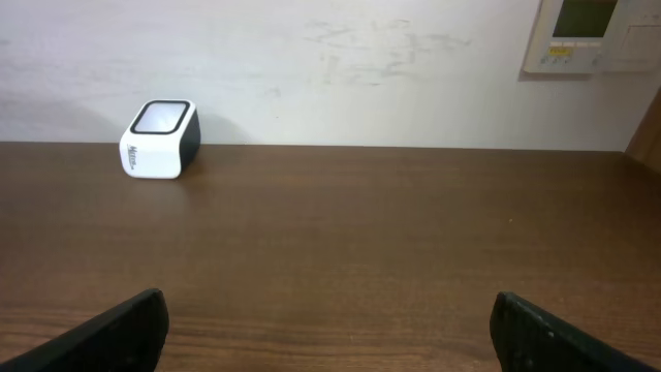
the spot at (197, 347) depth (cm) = 26.8
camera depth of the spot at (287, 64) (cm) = 56.6
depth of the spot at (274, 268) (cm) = 34.9
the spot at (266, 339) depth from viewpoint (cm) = 27.5
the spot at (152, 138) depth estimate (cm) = 48.7
